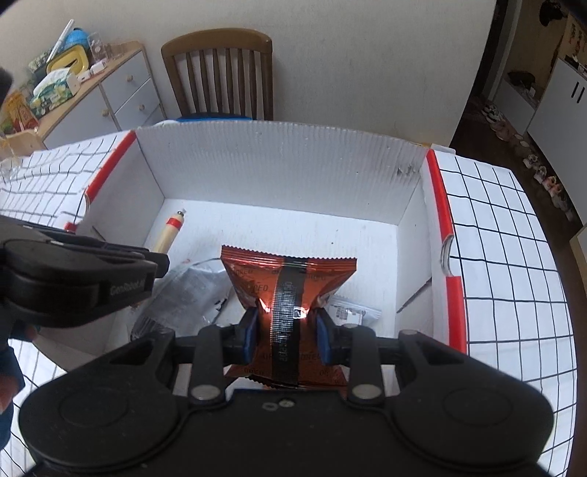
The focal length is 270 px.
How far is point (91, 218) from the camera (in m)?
0.189
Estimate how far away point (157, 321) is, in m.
0.203
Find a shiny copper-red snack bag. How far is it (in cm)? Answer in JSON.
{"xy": [284, 287], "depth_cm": 13.6}
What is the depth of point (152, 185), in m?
0.277
